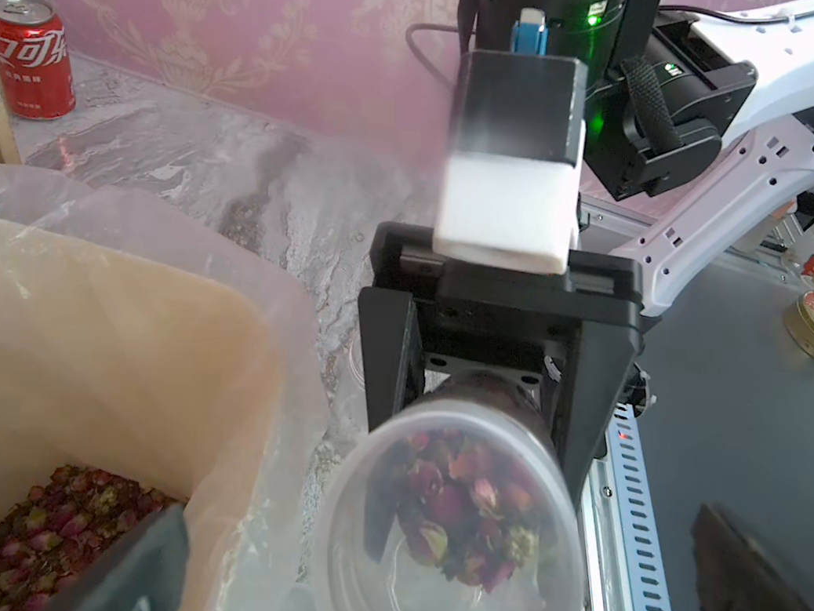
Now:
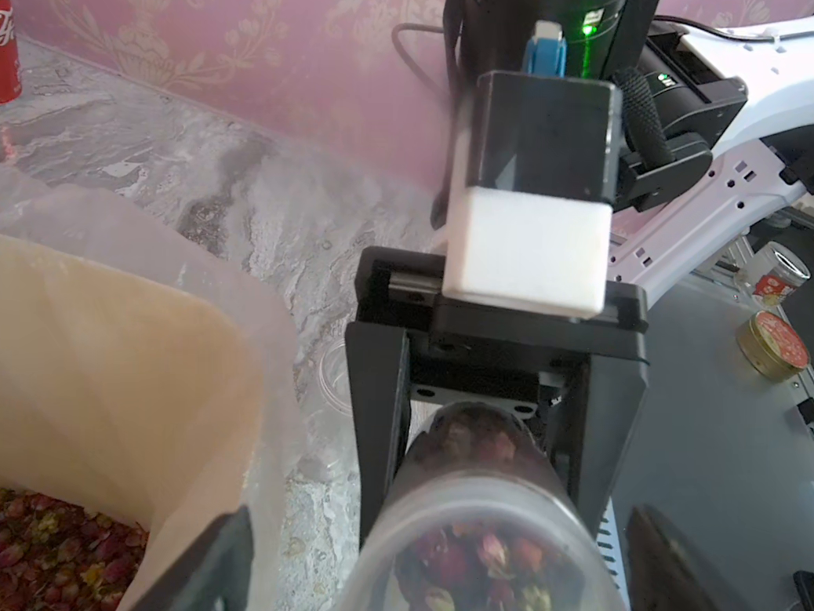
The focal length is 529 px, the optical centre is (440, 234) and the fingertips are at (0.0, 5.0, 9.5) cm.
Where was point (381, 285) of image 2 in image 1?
[394, 257]
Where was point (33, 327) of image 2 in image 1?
[81, 314]
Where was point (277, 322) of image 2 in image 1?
[295, 303]
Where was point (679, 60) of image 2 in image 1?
[688, 48]
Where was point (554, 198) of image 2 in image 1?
[521, 159]
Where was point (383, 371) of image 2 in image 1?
[389, 333]
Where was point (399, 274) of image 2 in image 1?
[410, 247]
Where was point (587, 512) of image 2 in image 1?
[571, 463]
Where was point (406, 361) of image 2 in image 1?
[413, 325]
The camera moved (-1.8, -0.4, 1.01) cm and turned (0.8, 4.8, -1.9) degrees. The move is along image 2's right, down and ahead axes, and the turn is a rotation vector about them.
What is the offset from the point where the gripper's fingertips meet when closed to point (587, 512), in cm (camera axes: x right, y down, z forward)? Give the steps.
Same point in image 1: (571, 463)
Lens distortion: small
Corrected for the turn = (571, 463) rotated by (-0.8, -4.8, 1.9) degrees = (518, 471)
Parallax in x = 518 - 587 = -69 px
Pixels from centre = 518 - 440 = 78 px
Depth = (focal length * move right - pixels from centre * move ahead) / parallax = (529 * (-1.8) - 78 * 1.01) / (-69) = (-952.2 - 78.78) / (-69) = -1030.98 / (-69) = 14.9 cm
Right of the camera ≈ 4.2 cm
Down from the camera ≈ 7.3 cm
Offset = (right, down, depth) - fingertips = (4.2, 7.3, 14.9) - (0.0, 5.0, 9.5) = (4.2, 2.3, 5.4) cm
Between the fingers? no
